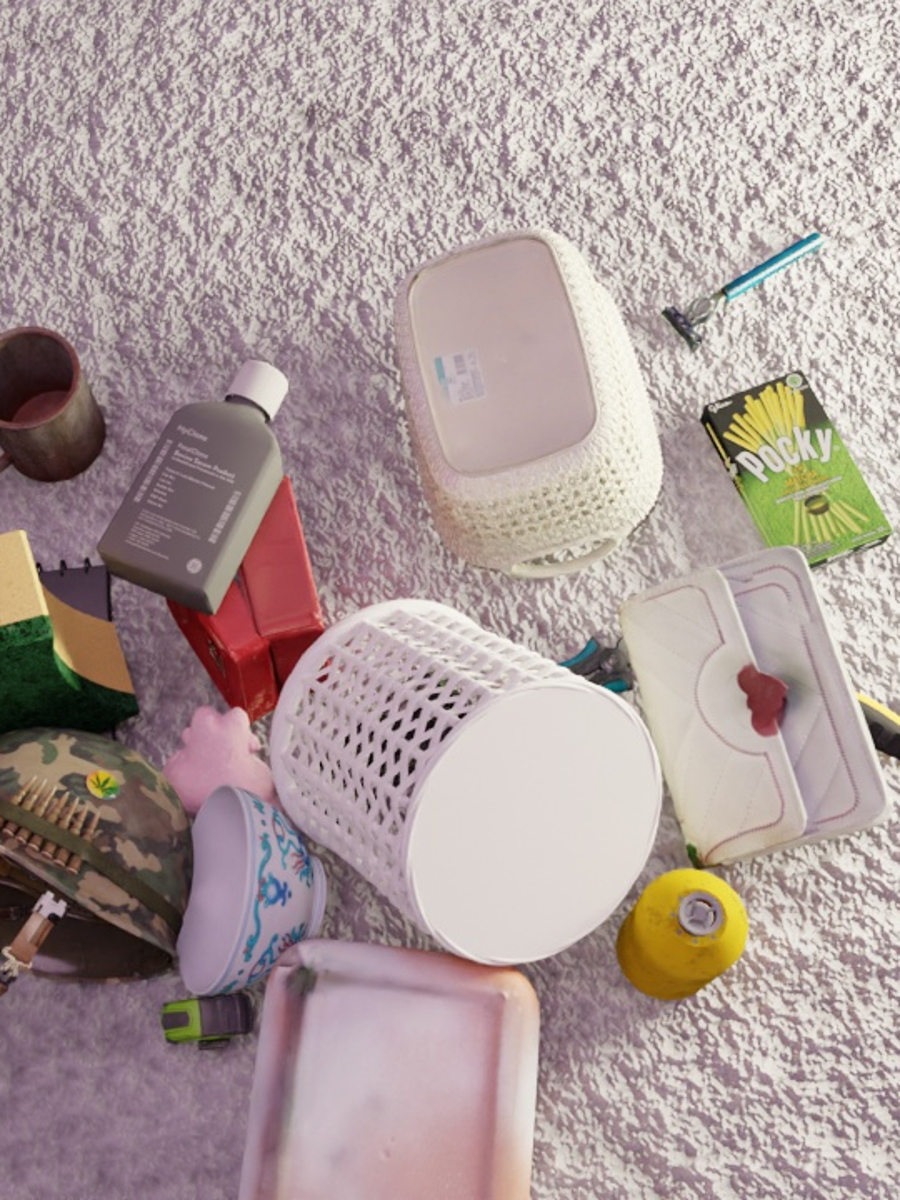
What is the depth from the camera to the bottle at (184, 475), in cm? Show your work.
Opposite edges: (271, 364), (147, 590)
Real span parallel to the image plane ≈ 17.6 cm
Span in the image = √((271 − 147)² + (590 − 364)²) = 258 px
Focal length ≈ 1530 px
Depth = focal length × real span / span in the image = 1530 × 17.6 / 258 = 104.4 cm
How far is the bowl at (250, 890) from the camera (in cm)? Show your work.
Opposite edges: (234, 786), (234, 993)
Real span parallel to the image plane ≈ 14.3 cm
Span in the image = 993 − 786 = 207 px
Depth = focal length × real span / span in the image = 1530 × 14.3 / 207 = 105.7 cm
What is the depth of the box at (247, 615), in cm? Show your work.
Opposite edges: (286, 476), (250, 720)
Real span parallel to the image plane ≈ 18.0 cm
Span in the image = √((286 − 250)² + (720 − 476)²) = 247 px
Depth = focal length × real span / span in the image = 1530 × 18.0 / 247 = 111.5 cm
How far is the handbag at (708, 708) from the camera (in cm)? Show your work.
Opposite edges: (706, 568), (796, 847)
Real span parallel to the image plane ≈ 20.3 cm
Span in the image = √((796 − 706)² + (847 − 568)²) = 293 px
Depth = focal length × real span / span in the image = 1530 × 20.3 / 293 = 106.0 cm
